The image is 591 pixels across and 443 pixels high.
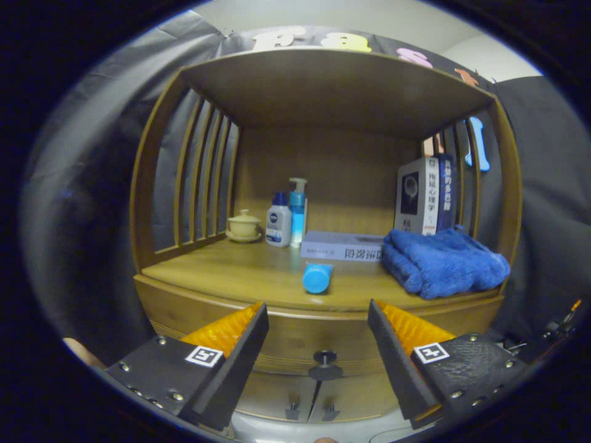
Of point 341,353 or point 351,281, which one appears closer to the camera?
point 341,353

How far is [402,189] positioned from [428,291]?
367 millimetres

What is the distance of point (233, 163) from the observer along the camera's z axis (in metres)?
0.54

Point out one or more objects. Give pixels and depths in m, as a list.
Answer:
- folded blue towel (441, 261): 0.191 m
- drawer (315, 345): 0.180 m
- lidded cup (244, 225): 0.475 m
- flat box (343, 245): 0.380 m
- blue tube (317, 278): 0.222 m

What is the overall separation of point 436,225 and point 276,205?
36.1 centimetres

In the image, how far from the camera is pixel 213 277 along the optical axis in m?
0.26

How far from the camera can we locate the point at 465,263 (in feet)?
0.58

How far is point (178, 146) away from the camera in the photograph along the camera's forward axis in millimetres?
594

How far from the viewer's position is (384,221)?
530mm

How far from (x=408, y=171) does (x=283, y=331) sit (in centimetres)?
47.4

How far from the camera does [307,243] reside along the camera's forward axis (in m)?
0.39

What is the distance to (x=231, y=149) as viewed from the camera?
529 millimetres

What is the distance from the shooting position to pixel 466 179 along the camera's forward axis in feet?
0.95

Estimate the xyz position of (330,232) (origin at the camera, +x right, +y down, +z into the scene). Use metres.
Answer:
(0.096, 0.033, 0.542)

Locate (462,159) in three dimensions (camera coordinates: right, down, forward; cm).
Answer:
(33.5, -15.4, 28.8)

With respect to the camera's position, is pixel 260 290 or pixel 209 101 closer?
pixel 260 290

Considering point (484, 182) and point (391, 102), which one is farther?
point (484, 182)

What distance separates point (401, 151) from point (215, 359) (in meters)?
0.64
